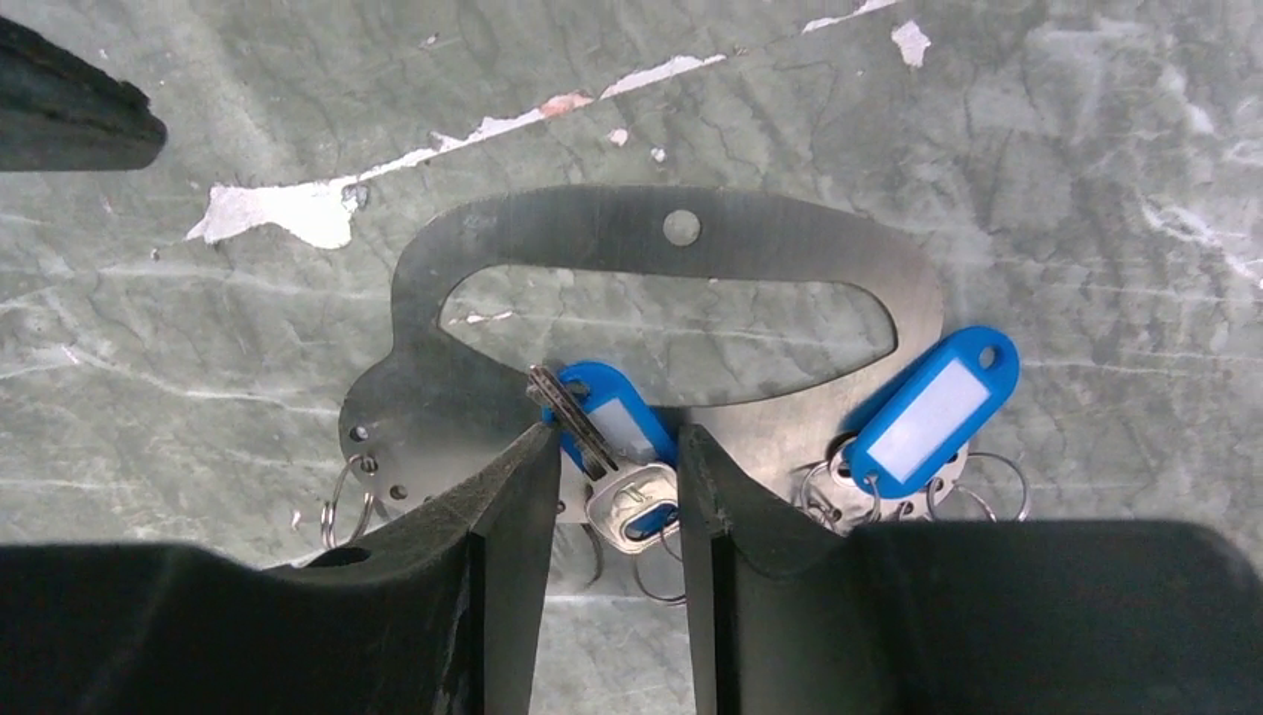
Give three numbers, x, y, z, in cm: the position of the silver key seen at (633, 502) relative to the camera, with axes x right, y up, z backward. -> (-0.2, -3.6, -15.9)
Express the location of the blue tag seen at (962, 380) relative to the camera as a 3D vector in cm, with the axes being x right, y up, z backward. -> (7.4, -0.6, -15.0)
